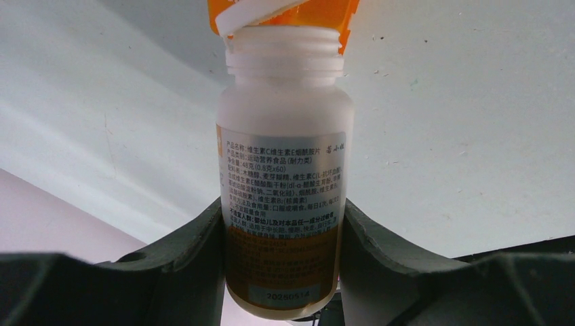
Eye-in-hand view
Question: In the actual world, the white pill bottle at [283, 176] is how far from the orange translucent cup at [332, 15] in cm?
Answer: 5.3 centimetres

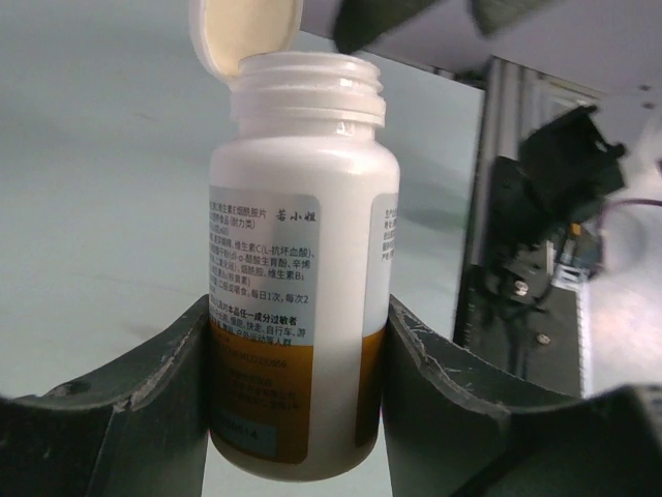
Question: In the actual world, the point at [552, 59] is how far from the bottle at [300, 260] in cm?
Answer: 71.5 centimetres

